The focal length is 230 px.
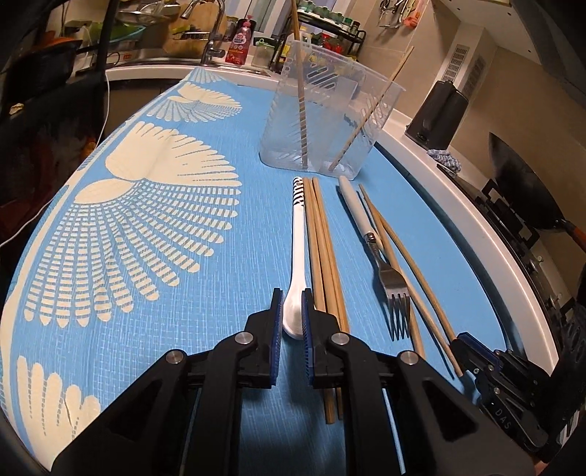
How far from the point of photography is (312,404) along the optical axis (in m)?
0.10

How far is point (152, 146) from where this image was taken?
0.670 ft

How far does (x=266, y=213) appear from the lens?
19.8 cm

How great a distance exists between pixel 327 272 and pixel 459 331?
0.16 meters

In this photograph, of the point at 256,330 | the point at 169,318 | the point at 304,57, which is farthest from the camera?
the point at 304,57

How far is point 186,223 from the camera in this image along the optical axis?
0.16 meters

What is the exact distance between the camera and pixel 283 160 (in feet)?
0.86

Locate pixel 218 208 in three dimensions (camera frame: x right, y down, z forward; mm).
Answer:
(-63, -25, 182)

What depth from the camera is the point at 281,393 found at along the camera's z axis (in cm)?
9.9

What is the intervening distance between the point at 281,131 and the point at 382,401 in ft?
0.84

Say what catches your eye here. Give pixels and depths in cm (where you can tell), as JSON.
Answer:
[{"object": "clear plastic container", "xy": [322, 121]}, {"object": "white spoon", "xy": [297, 256], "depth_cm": 16.7}, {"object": "blue patterned cloth", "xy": [147, 227], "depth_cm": 14.1}, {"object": "fork", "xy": [381, 260], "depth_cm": 18.3}]

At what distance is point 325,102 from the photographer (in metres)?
0.22

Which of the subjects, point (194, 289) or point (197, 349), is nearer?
point (197, 349)

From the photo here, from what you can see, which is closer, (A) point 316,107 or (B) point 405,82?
(A) point 316,107

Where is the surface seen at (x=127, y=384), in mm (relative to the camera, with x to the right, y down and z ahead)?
(-83, 73, 71)

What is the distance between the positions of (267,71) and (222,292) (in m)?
1.05

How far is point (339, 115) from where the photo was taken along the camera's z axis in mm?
235

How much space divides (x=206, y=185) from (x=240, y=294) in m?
0.12
